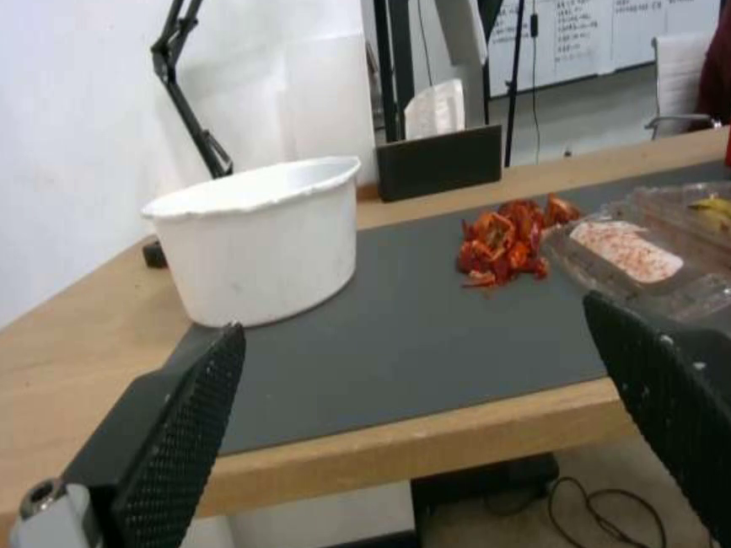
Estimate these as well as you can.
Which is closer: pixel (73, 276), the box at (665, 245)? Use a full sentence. In the comparison between pixel (73, 276) and the box at (665, 245), the closer to the camera is the box at (665, 245).
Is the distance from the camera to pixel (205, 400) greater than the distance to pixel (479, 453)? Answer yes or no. no
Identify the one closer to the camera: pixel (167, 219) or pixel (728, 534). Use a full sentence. Between pixel (167, 219) and pixel (728, 534), the one that comes first in depth is pixel (728, 534).
